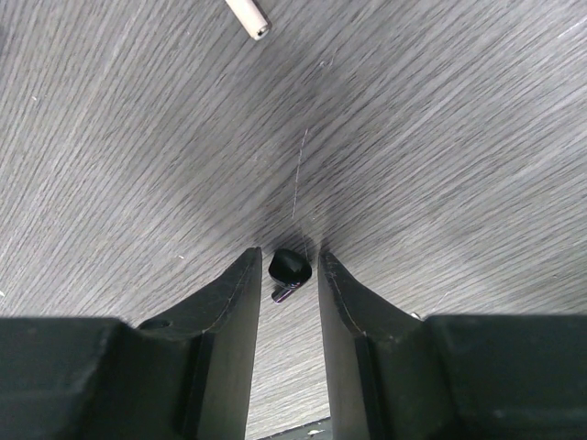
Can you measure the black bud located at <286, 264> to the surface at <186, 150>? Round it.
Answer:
I get 6 centimeters.
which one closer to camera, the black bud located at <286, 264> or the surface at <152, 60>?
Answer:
The nearer one is the surface at <152, 60>.
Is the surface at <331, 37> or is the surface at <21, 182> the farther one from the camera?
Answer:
The surface at <21, 182> lies farther out.
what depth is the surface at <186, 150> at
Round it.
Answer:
Its depth is about 13 centimeters.
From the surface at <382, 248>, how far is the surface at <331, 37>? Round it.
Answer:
My estimate is 8 centimeters.
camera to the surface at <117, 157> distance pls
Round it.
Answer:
It's roughly 14 centimeters from the lens.
